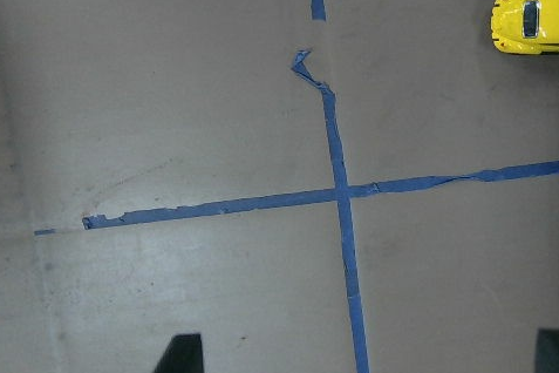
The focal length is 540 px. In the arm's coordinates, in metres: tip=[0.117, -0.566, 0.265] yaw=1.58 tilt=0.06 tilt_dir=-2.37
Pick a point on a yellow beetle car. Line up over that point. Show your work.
Yellow beetle car: at (536, 20)
Where the gripper would land: (356, 203)
Gap right in the picture ≈ 0.125 m
Gap up in the picture ≈ 0.133 m
Picture right, in the arm's axes = (cos(yaw), sin(yaw)) = (cos(1.58), sin(1.58)) = (-0.009, 1.000)
Picture up, in the arm's axes = (-sin(yaw), cos(yaw)) = (-1.000, -0.009)
Move = gap right × picture right + gap up × picture up = 0.125 × (-0.009, 1.000) + 0.133 × (-1.000, -0.009) = (-0.134, 0.124) m
New position = tip + move = (0.117, -0.566) + (-0.134, 0.124) = (-0.017, -0.442) m
Length of the move = √((-0.134)² + 0.124²) = 0.183 m
Lined up to begin with (within 0.02 m)? 0.183 ≥ 0.02, so no
